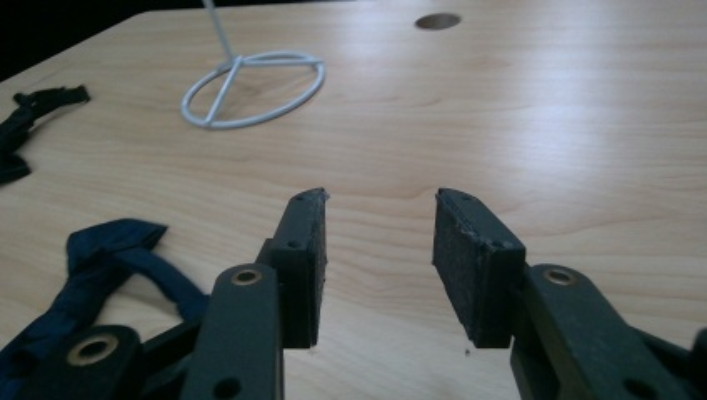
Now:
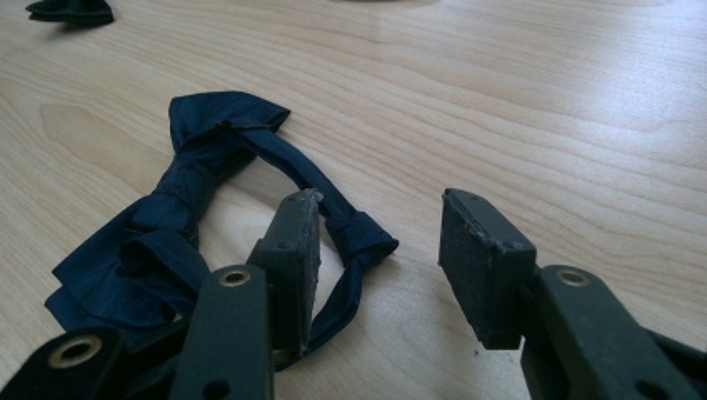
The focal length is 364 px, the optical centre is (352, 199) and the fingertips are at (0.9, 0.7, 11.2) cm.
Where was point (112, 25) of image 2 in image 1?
[29, 177]
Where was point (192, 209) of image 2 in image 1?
[80, 318]
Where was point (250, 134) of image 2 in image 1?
[123, 253]
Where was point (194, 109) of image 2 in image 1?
[87, 238]
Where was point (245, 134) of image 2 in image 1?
[118, 254]
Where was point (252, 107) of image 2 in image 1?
[134, 229]
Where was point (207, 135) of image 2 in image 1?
[92, 259]
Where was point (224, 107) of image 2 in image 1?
[111, 233]
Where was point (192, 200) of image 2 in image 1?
[80, 311]
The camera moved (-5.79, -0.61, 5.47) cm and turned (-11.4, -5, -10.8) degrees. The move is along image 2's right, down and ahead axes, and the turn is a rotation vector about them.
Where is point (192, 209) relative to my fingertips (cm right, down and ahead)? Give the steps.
In image 1: (80, 318)
Lens distortion: small
With the camera's turn undone = (80, 318) rotated by (11.4, 5, 10.8) degrees = (124, 193)
Shift in x = 124 - 192 = -68 px
Pixels from centre = 124 - 352 = -228 px
Depth = (focal length × move right - pixels from centre × move ahead) / shift = (364 × (-5.79) - (-228) × 5.47) / (-68) = (-2107.56 - (-1247.16)) / (-68) = -860.4 / (-68) = 12.7 cm
Right of the camera = (x - centre x) × depth / focal length = (192 - 352) × 12.7 / 364 = -5.6 cm
Down from the camera = (y - centre y) × depth / focal length = (209 - 199) × 12.7 / 364 = 0.3 cm
Offset = (right, down, depth) - fingertips = (-5.6, 0.3, 12.7) - (0.9, 0.7, 11.2) = (-6.5, -0.4, 1.5) cm
Between the fingers? no
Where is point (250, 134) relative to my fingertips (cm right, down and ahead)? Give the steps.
In image 1: (123, 253)
Lens distortion: small
With the camera's turn undone = (123, 253) rotated by (11.4, 5, 10.8) degrees = (166, 141)
Shift in x = 166 - 250 = -84 px
Pixels from centre = 166 - 352 = -186 px
Depth = (focal length × move right - pixels from centre × move ahead) / shift = (364 × (-5.79) - (-186) × 5.47) / (-84) = (-2107.56 - (-1017.42)) / (-84) = -1090.14 / (-84) = 13.0 cm
Right of the camera = (x - centre x) × depth / focal length = (250 - 352) × 13.0 / 364 = -3.6 cm
Down from the camera = (y - centre y) × depth / focal length = (134 - 199) × 13.0 / 364 = -2.3 cm
Offset = (right, down, depth) - fingertips = (-3.6, -2.3, 13.0) - (0.9, 0.7, 11.2) = (-4.5, -3.0, 1.8) cm
Between the fingers? no
